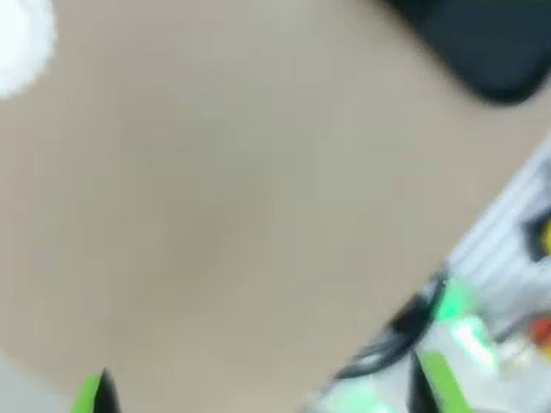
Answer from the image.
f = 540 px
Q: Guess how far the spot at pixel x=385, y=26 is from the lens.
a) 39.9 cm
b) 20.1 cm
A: a
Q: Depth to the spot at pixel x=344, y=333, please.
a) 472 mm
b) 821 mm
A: a
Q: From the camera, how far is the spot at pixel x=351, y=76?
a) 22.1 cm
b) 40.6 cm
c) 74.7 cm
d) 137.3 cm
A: b
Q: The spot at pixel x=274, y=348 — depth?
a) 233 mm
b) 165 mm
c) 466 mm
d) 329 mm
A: c
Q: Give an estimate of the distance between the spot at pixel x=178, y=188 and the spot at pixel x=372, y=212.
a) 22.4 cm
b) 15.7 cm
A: b
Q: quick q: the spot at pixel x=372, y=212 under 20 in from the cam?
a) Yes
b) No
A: a
